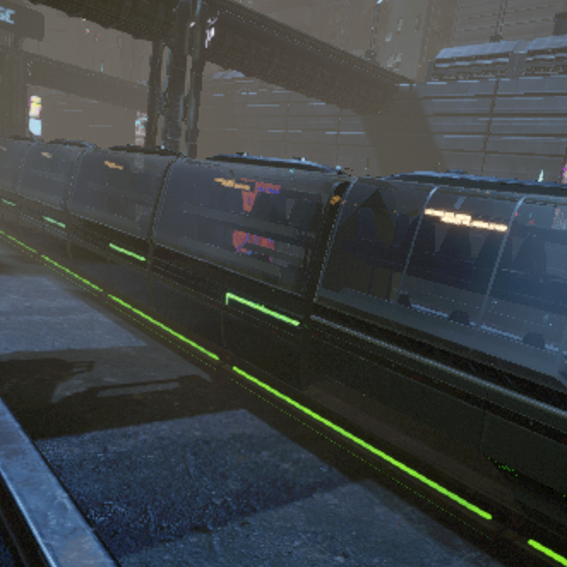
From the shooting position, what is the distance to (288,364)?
1291cm

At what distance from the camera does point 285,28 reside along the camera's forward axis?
91.4ft

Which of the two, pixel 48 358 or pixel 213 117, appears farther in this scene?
pixel 213 117

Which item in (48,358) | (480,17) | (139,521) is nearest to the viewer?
(139,521)

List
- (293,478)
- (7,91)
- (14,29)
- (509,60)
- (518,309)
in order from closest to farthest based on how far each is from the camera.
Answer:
(293,478) → (518,309) → (509,60) → (14,29) → (7,91)

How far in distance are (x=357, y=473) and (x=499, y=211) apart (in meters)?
20.5

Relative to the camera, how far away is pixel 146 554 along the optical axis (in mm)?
8098

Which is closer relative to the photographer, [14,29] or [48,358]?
[48,358]

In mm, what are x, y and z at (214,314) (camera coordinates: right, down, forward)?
(-1771, 916, 15542)

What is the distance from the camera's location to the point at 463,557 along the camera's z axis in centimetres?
845

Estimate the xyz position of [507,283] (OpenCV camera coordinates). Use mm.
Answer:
(3619, 5, 8388)

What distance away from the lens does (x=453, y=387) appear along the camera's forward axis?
8902mm

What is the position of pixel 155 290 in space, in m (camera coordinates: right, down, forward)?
(-3.99, 0.32, 18.69)

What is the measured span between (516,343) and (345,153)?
30837mm

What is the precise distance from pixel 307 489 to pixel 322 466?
1046 mm

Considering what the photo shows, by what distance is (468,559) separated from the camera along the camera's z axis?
8409 mm

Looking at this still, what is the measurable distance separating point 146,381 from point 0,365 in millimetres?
3579

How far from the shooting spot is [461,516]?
31.4ft

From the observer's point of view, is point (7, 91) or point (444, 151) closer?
point (444, 151)

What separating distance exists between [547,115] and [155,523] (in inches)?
998

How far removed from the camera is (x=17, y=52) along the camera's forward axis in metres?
50.4

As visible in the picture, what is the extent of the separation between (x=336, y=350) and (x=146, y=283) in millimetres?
9637

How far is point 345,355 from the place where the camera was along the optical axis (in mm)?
11155
